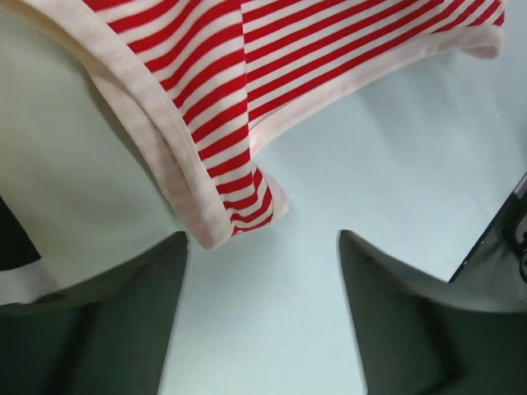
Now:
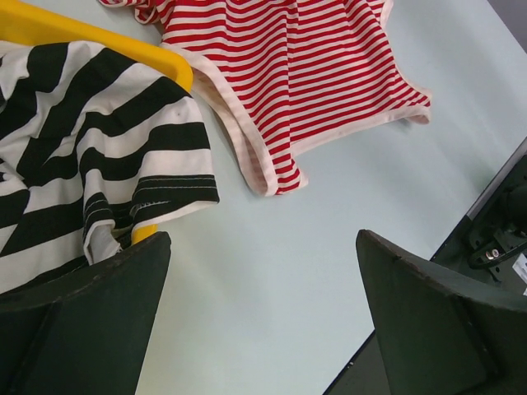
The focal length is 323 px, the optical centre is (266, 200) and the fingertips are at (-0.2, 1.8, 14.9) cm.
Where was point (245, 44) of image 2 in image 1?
out of view
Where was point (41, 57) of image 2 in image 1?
out of view
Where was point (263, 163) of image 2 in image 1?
[198, 195]
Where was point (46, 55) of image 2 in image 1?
out of view
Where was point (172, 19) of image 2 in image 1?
out of view
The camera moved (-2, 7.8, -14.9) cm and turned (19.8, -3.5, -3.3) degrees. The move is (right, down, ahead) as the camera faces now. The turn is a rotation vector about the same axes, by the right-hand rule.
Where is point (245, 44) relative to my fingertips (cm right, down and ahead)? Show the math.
Match in image 1: out of view, so can't triangulate
Estimated depth ≈ 31.5 cm
Right of the camera ≈ -2.0 cm
Down from the camera ≈ -15.4 cm
Offset = (right, down, depth) - fingertips = (-2.0, -15.4, 31.5) - (-0.2, 1.8, 14.9) = (-1.8, -17.2, 16.6) cm
Would the fingertips close on that exact spot? no
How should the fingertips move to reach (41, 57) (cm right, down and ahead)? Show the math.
Match in image 1: out of view, so can't triangulate
Estimated depth ≈ 20.6 cm
Right of the camera ≈ -14.5 cm
Down from the camera ≈ -9.2 cm
Offset = (right, down, depth) - fingertips = (-14.5, -9.2, 20.6) - (-0.2, 1.8, 14.9) = (-14.3, -11.0, 5.7) cm
Would the fingertips close on that exact spot? no
